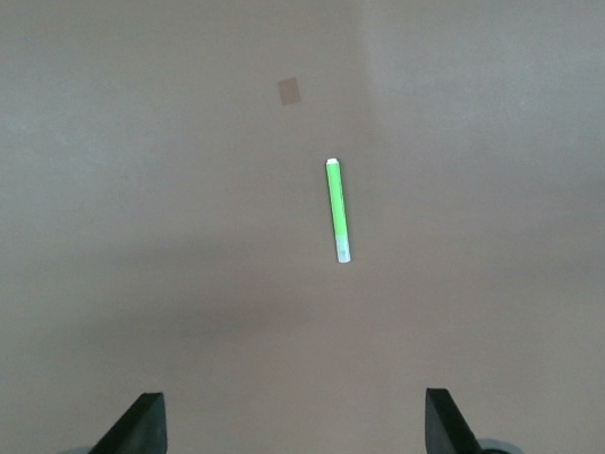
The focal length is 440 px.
Depth to the green pen at 339,210, please. Tell me briefly. Answer: Along the camera's viewing axis, the green pen at 339,210 is 558 millimetres out.
Depth to the spot at pixel 604,144, please. Tell me briefly. Answer: Along the camera's viewing axis, the spot at pixel 604,144 is 525 millimetres out.
Depth to the spot at pixel 199,318, please. Tell me briefly. Answer: Along the camera's viewing axis, the spot at pixel 199,318 is 598 millimetres out.
